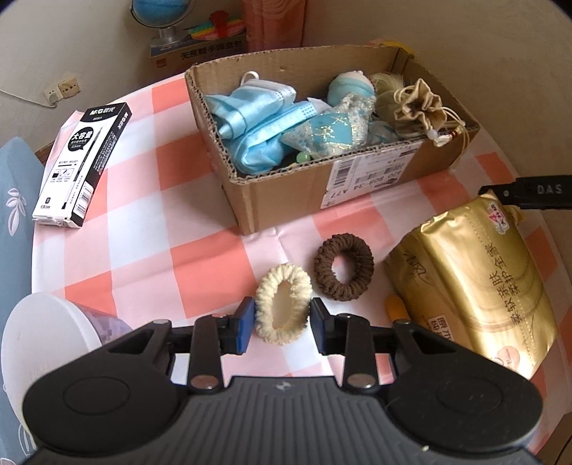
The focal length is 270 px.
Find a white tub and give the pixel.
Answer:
(47, 333)

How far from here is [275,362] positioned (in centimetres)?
15.9

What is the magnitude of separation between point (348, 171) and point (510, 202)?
132 millimetres

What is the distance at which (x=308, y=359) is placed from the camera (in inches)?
6.31

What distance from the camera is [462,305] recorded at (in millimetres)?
118

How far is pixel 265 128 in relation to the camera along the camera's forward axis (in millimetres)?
176

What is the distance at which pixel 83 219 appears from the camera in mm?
194

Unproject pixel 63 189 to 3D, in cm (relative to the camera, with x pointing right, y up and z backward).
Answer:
(-21.0, 4.7, -18.7)

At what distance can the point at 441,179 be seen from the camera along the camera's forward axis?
0.735ft

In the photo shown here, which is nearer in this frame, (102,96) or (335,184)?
(335,184)

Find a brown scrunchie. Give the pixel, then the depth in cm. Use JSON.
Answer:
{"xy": [363, 258], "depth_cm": 17.7}

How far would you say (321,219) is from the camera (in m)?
0.20

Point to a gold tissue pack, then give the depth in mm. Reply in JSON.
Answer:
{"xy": [472, 286], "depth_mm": 121}

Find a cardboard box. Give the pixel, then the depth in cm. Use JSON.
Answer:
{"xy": [286, 200], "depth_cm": 16.2}

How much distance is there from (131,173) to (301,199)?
16.7cm

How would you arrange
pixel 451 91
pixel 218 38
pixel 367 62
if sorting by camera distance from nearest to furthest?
pixel 367 62
pixel 451 91
pixel 218 38

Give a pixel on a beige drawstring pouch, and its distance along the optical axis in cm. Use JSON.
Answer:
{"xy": [418, 107], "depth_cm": 15.1}

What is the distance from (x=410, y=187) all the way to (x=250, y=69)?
6.95 inches

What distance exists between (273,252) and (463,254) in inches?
4.99

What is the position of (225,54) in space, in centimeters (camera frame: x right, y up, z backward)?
(-19.3, 62.4, -72.6)

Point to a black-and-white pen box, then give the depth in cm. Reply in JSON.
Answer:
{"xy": [82, 165], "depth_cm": 19.8}

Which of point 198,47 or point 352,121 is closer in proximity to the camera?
point 352,121

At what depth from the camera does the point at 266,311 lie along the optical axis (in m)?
0.14
